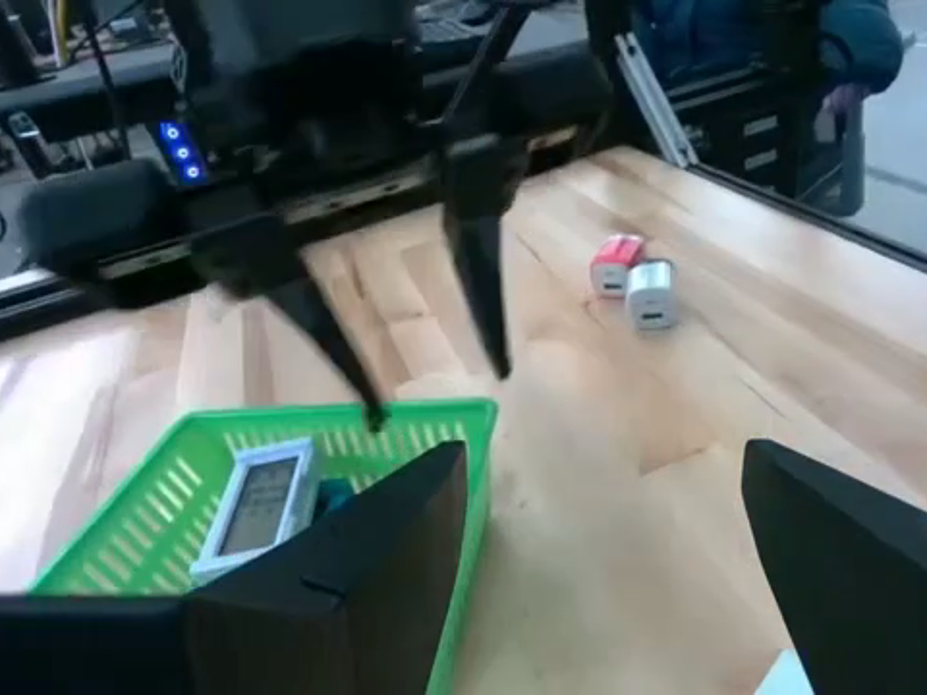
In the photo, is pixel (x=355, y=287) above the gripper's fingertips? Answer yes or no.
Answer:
yes
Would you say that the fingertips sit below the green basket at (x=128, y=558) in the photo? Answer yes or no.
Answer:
no
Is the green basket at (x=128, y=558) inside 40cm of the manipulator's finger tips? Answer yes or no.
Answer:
yes
